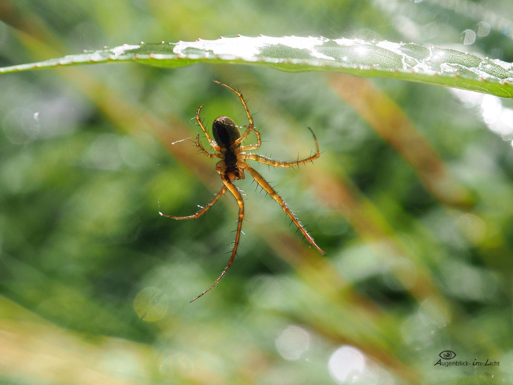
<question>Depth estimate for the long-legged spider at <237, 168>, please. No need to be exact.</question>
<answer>I'd say 3 centimetres.</answer>
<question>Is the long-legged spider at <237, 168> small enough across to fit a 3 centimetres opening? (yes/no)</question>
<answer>yes</answer>
